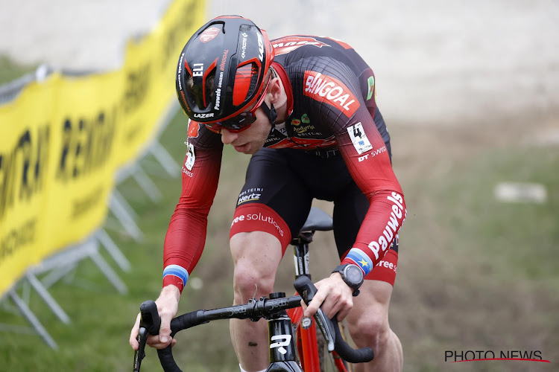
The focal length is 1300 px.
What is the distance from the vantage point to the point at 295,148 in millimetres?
7566

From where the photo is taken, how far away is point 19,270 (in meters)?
11.0

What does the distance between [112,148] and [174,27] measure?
5113 millimetres

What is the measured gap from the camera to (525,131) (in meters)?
21.5

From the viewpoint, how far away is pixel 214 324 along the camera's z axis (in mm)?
12609

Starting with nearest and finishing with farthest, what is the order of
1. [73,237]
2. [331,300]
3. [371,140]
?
[331,300]
[371,140]
[73,237]

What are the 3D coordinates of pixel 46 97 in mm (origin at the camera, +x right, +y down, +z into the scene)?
(-1991, -761, 11148)

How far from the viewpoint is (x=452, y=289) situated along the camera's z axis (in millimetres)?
13578

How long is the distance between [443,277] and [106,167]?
384 centimetres

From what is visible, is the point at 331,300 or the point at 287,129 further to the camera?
the point at 287,129

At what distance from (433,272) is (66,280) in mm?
4058

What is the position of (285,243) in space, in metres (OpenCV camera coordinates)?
(0.04, 0.32, 7.33)

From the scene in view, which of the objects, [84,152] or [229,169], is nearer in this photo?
[84,152]

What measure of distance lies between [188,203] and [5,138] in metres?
3.39

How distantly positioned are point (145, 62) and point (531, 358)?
7.35 metres

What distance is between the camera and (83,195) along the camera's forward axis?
42.8 ft

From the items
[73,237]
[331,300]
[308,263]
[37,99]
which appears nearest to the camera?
[331,300]

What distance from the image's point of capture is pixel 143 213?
60.8 ft

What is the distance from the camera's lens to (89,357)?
1111 centimetres

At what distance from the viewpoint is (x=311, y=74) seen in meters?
6.64

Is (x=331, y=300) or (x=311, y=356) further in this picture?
(x=311, y=356)

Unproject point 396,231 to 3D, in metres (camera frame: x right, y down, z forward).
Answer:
(0.55, 0.21, 6.11)

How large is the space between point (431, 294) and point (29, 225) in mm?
4454
